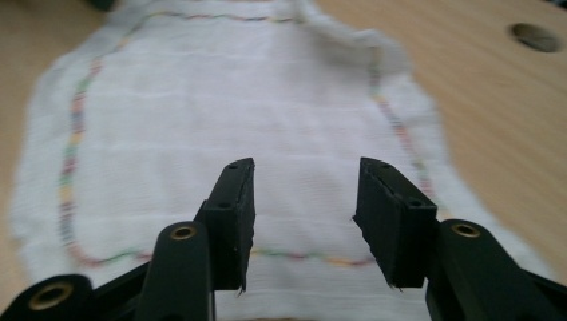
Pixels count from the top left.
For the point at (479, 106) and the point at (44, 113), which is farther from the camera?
the point at (479, 106)

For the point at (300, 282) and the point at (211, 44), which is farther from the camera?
the point at (211, 44)

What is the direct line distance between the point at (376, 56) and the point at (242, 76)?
12.0 centimeters

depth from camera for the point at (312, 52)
25.2 centimeters

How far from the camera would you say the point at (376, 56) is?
25.5 centimeters

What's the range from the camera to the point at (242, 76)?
22.7 centimeters

